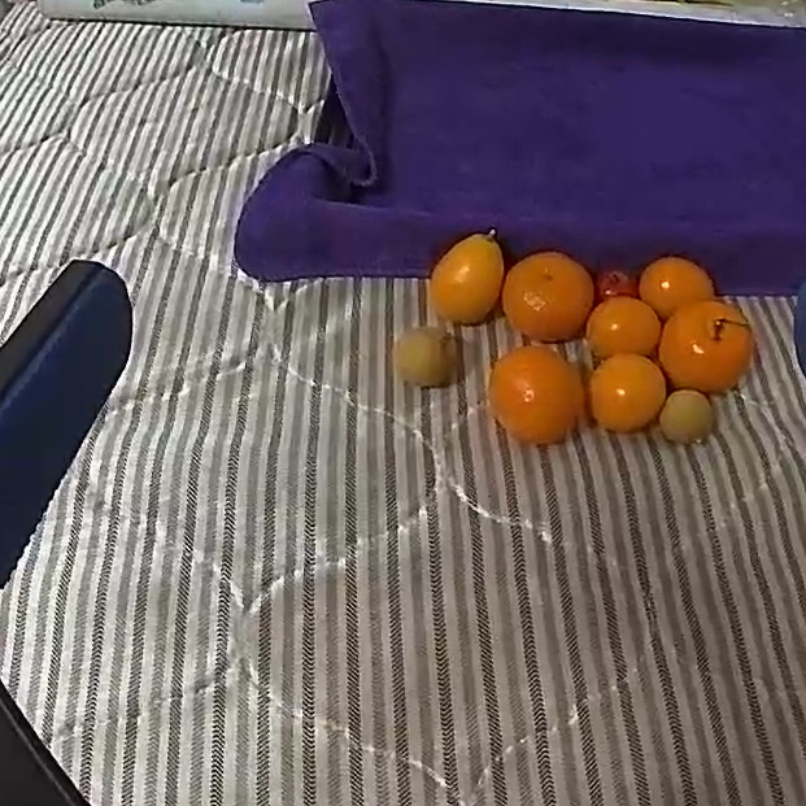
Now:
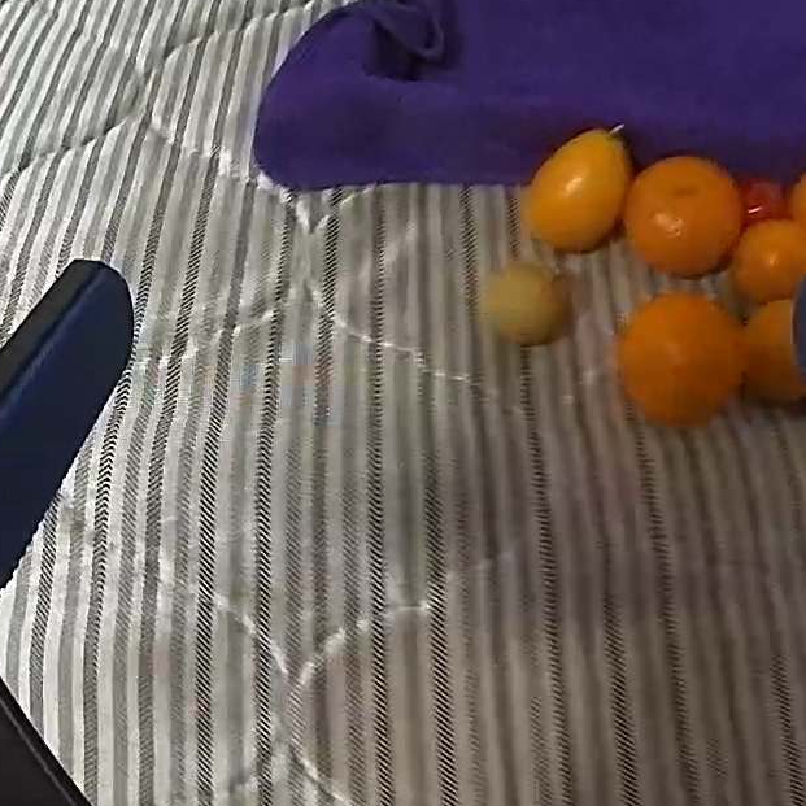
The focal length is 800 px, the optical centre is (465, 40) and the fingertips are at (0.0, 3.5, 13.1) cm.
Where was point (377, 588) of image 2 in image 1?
[308, 549]
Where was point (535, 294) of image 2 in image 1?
[429, 351]
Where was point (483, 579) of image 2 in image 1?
[385, 544]
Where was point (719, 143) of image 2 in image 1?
[596, 242]
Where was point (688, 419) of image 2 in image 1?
[545, 440]
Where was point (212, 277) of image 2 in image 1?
[202, 340]
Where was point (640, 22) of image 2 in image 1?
[540, 154]
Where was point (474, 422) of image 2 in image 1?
[384, 438]
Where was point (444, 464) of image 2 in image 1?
[360, 466]
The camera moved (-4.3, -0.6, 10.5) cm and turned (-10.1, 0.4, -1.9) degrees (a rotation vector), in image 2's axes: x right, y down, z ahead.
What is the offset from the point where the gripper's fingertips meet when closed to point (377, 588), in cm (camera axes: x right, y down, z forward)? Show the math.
In image 1: (308, 549)
Lens distortion: noticeable, but triangulation still works here
Without the rotation = (308, 549) rotated by (10.1, -0.4, 1.9) degrees = (303, 365)
Parallax in y = 365 − 588 = -223 px
Pixels from centre = 365 − 40 = 325 px
Depth = (focal length × move down − pixels from centre × move ahead) ÷ parallax = (800 × (-0.6) − 325 × 10.5) ÷ (-223) = (-480 − 3412.5) ÷ (-223) = -3892.5 ÷ (-223) = 17.5 cm
Right of the camera ≈ -2.3 cm
Down from the camera ≈ 14.6 cm
From the fingertips = (right, down, depth) − fingertips = (-2.3, 14.6, 17.5) − (0.0, 3.5, 13.1) = (-2.3, 11.1, 4.4) cm
Between the fingers? no
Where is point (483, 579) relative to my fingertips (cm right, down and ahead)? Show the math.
In image 1: (385, 544)
Lens distortion: noticeable, but triangulation still works here
Without the rotation = (385, 544) rotated by (10.1, -0.4, 1.9) degrees = (373, 363)
Parallax in y = 363 − 579 = -216 px
Pixels from centre = 363 − 40 = 323 px
Depth = (focal length × move down − pixels from centre × move ahead) ÷ parallax = (800 × (-0.6) − 323 × 10.5) ÷ (-216) = (-480 − 3391.5) ÷ (-216) = -3871.5 ÷ (-216) = 17.9 cm
Right of the camera ≈ 0.5 cm
Down from the camera ≈ 14.4 cm
From the fingertips = (right, down, depth) − fingertips = (0.5, 14.4, 17.9) − (0.0, 3.5, 13.1) = (0.5, 10.9, 4.8) cm
Between the fingers? no
